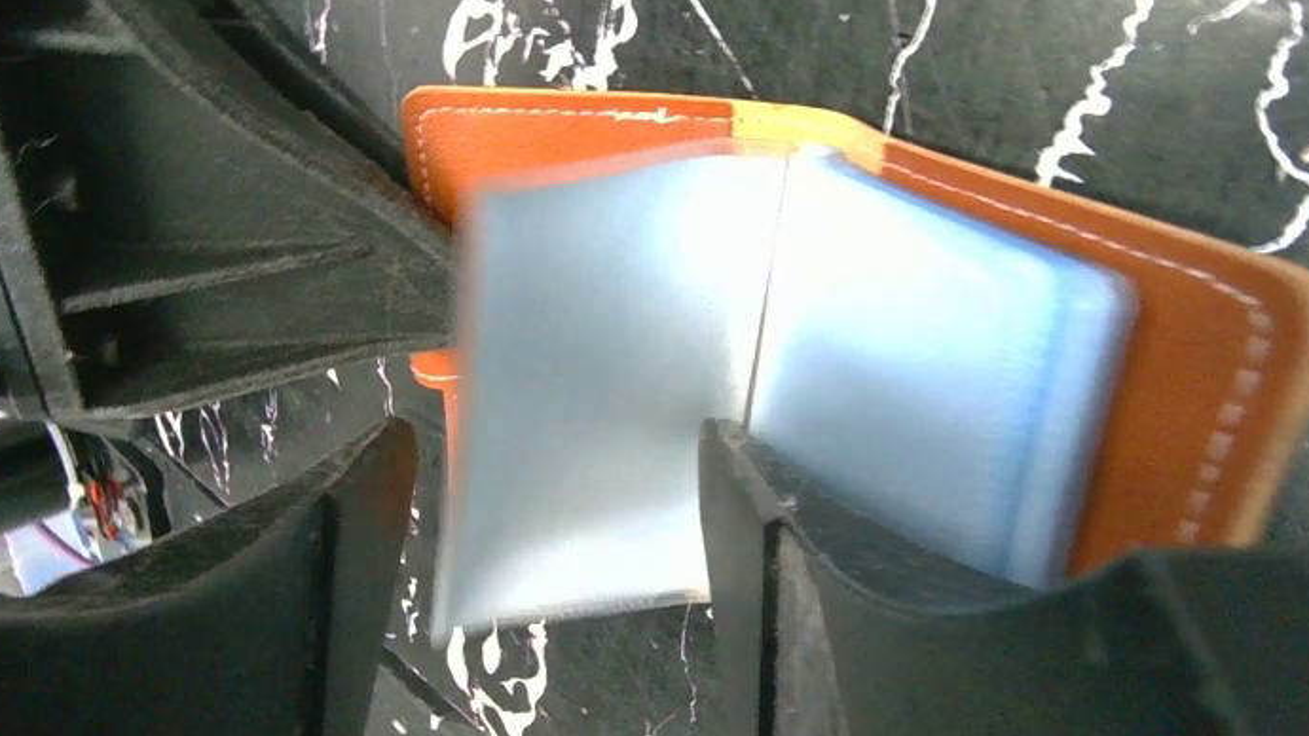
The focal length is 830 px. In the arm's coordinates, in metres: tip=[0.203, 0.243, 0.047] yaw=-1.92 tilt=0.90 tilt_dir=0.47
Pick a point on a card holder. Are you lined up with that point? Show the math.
Card holder: pixel (1234, 336)
Going straight down, the gripper lands at: (551, 433)
Offset right in the picture ≈ 0.092 m
Offset up in the picture ≈ 0.031 m
Picture right, in the arm's axes = (cos(yaw), sin(yaw)) = (cos(-1.92), sin(-1.92)) = (-0.342, -0.940)
Picture up, in the arm's axes = (-sin(yaw), cos(yaw)) = (0.940, -0.342)
Move = offset right × picture right + offset up × picture up = 0.092 × (-0.342, -0.940) + 0.031 × (0.940, -0.342) = (-0.002, -0.097) m
Goal = tip + move = (0.203, 0.243) + (-0.002, -0.097) = (0.201, 0.146) m
Distance to move = √((-0.002)² + (-0.097)²) = 0.097 m
Lined up (within 0.02 m)? 0.097 ≥ 0.02, so no
